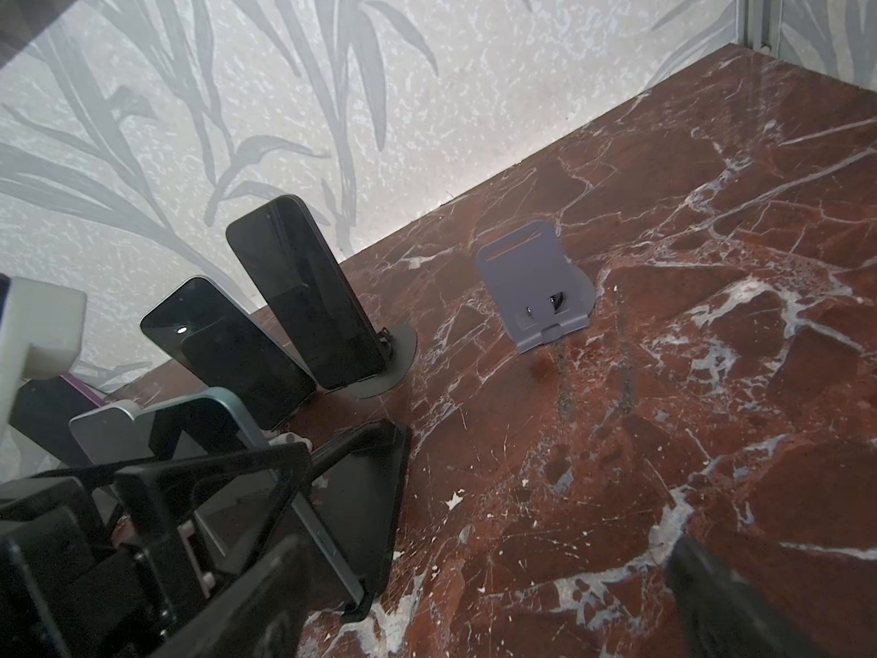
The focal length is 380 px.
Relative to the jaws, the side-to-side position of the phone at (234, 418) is 12 cm left.
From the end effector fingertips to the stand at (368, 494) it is 22 cm.
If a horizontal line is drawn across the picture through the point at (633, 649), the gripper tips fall above it.
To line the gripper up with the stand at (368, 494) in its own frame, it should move 9 cm left and 14 cm down.
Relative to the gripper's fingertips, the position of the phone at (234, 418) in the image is higher.
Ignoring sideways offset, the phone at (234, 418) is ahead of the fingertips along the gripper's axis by 8 cm.
